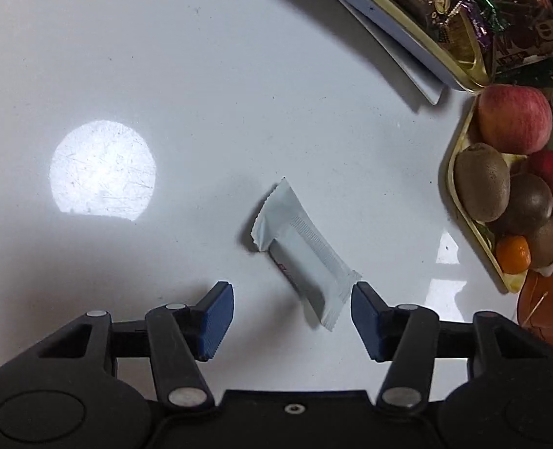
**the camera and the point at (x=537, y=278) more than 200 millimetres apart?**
yes

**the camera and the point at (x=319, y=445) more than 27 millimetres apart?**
yes

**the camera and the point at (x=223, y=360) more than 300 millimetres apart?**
no

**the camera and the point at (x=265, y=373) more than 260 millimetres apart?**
no

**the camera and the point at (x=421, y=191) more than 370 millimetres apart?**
no

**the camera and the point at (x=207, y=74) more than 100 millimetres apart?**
yes

